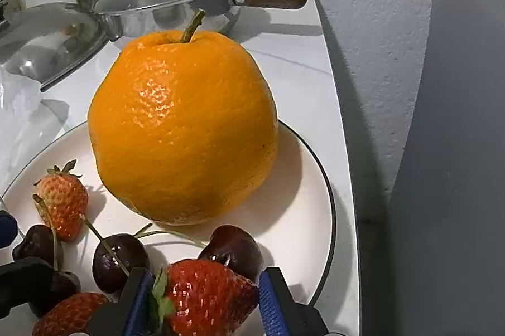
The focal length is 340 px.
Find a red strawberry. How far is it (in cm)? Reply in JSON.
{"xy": [71, 313], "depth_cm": 12.7}
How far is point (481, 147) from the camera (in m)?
0.254
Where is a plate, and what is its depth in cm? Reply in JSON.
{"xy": [288, 215], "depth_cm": 16.9}
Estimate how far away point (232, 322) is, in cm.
10.7
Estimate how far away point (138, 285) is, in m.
0.107
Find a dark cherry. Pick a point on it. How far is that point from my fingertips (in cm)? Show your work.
Where the fingertips would meet: at (207, 281), depth ≈ 12.9 cm
Dark cherry: at (232, 248), depth ≈ 14.2 cm
Ahead = object depth − fingertip depth = 14.2 − 12.9 = 1.3 cm
Right of the fingertips ≈ 1.1 cm
Down from the fingertips ≈ -1.1 cm
Straight-line distance = √(ahead² + right² + down²) = √(1.3² + 1.1² + (-1.1)²) = 2.0 cm
